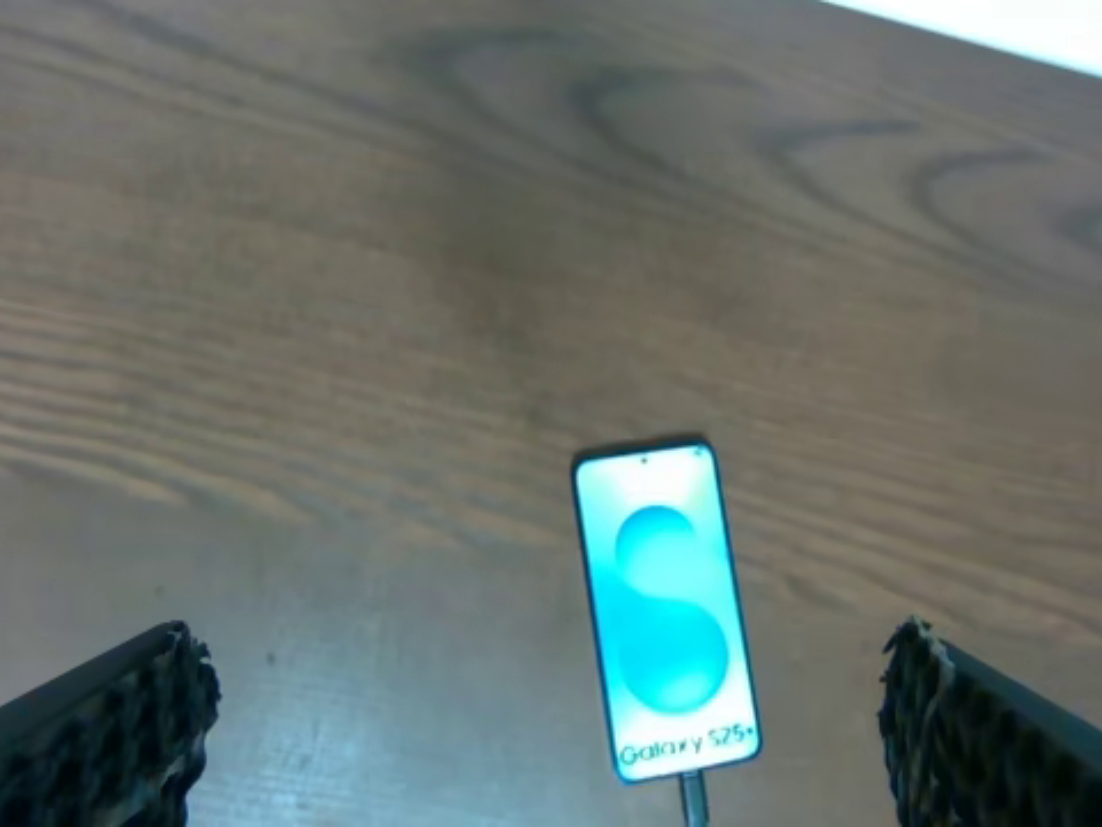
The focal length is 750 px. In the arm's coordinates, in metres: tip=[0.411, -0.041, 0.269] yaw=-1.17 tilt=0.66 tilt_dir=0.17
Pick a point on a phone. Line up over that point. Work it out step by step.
Phone: at (646, 483)
Going straight down, the gripper lands at: (454, 583)
Offset right in the image ≈ 0.093 m
Offset up in the image ≈ 0.050 m
Image right, in the arm's axes = (cos(yaw), sin(yaw)) = (cos(-1.17), sin(-1.17)) = (0.390, -0.921)
Image up, in the arm's axes = (-sin(yaw), cos(yaw)) = (0.921, 0.390)
Move = offset right · image right + offset up · image up = 0.093 · (0.390, -0.921) + 0.050 · (0.921, 0.390) = (0.082, -0.066) m
New position = tip + move = (0.411, -0.041) + (0.082, -0.066) = (0.493, -0.107) m
Length of the move = √(0.082² + (-0.066)²) = 0.105 m
Lined up to begin with (within 0.02 m)? 0.105 ≥ 0.02, so no
